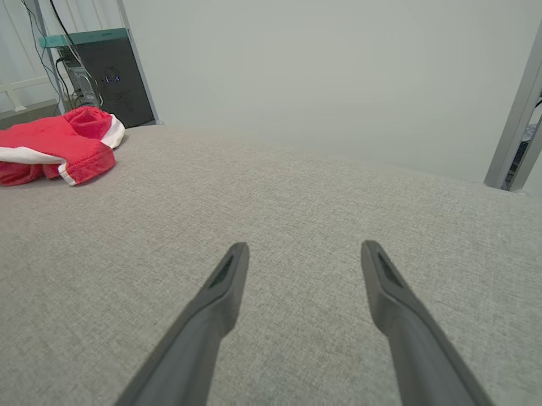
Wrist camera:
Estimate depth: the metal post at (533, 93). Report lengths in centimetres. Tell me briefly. The metal post at (533, 93) appears at a camera distance of 39.5 cm.
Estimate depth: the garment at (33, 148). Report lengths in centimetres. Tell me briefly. The garment at (33, 148) appears at a camera distance of 30.8 cm.
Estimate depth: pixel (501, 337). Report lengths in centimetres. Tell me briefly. Pixel (501, 337) appears at a camera distance of 11.5 cm.
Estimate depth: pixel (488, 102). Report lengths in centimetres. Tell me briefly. Pixel (488, 102) appears at a camera distance of 43.3 cm.
